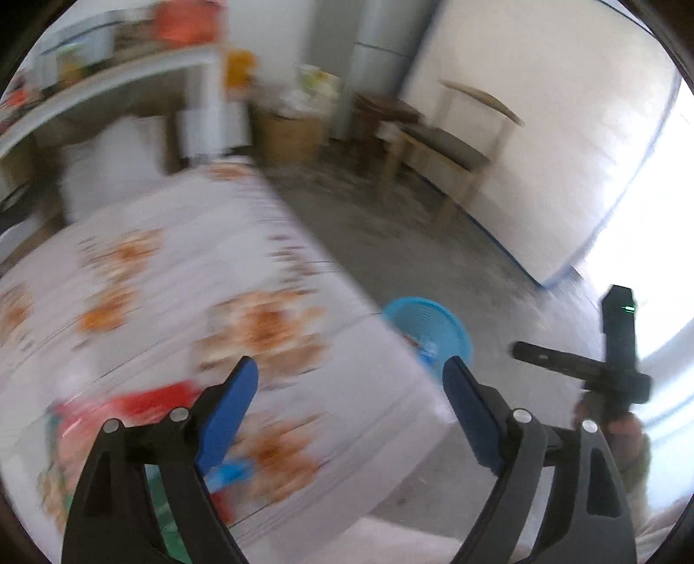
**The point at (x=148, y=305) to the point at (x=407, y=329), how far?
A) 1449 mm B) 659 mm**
B

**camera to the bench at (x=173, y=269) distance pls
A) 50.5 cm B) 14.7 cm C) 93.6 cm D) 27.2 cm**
D

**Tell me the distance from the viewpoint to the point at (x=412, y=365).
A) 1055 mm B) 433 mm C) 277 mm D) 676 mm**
C

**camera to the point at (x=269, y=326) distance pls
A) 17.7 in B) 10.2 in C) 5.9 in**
B

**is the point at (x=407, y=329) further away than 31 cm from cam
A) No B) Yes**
B

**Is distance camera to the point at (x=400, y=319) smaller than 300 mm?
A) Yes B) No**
B

